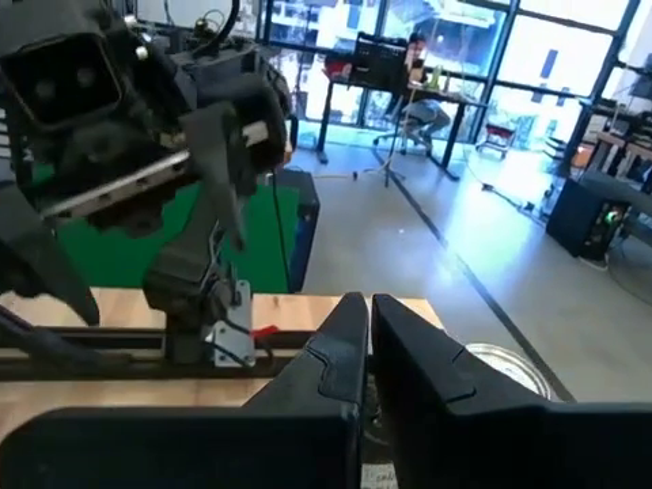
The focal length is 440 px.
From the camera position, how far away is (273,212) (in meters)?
1.560

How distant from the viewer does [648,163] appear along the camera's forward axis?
3184mm

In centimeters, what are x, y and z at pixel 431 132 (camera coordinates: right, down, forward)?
(105.2, -111.8, 437.1)

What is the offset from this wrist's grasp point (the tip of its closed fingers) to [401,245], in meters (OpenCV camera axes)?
(0.480, -0.014, 2.770)

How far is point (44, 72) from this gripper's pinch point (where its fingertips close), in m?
0.196

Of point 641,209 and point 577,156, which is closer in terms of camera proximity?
point 641,209

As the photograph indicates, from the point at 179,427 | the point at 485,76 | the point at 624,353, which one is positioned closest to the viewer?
the point at 179,427

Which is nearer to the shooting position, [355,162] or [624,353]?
[624,353]

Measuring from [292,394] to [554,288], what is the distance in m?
2.982

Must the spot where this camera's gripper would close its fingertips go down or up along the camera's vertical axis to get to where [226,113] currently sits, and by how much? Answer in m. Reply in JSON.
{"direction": "up", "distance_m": 0.086}

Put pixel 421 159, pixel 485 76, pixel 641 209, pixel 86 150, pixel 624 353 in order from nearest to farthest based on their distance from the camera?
1. pixel 86 150
2. pixel 624 353
3. pixel 641 209
4. pixel 485 76
5. pixel 421 159

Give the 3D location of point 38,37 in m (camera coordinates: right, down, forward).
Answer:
(-0.128, -0.092, 0.197)

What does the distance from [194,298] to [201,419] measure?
484 millimetres

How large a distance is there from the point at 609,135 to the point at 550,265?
1.107 m

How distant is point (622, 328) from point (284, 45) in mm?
3374

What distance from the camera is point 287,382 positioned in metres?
0.064

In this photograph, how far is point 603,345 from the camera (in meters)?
2.209

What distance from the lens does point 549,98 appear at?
427.5 centimetres

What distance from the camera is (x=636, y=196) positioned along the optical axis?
2.904m

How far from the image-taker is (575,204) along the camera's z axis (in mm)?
3144

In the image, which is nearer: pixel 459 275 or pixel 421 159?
pixel 459 275

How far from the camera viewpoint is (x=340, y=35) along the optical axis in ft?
12.853

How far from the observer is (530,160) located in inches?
179.77

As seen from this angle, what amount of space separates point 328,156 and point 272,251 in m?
2.762

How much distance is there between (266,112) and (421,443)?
0.218m

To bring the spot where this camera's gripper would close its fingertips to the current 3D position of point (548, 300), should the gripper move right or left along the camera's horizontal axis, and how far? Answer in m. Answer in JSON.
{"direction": "right", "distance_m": 1.278}

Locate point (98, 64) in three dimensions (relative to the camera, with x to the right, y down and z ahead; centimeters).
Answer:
(-10.9, -8.6, 21.2)
